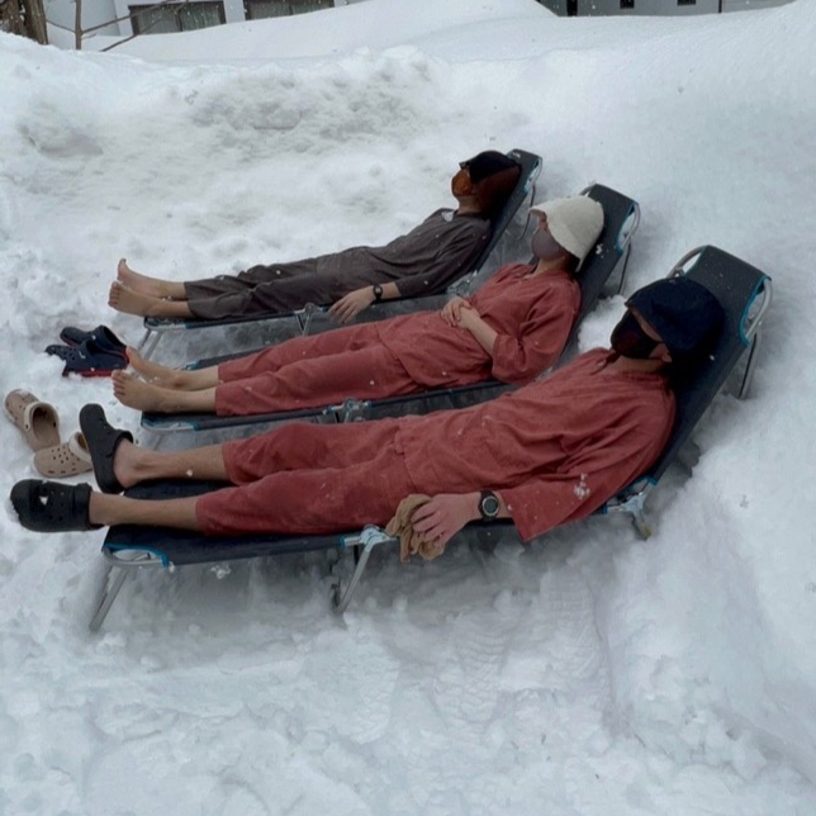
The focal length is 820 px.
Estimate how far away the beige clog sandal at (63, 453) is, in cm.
309.2
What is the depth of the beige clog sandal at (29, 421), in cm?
320.5
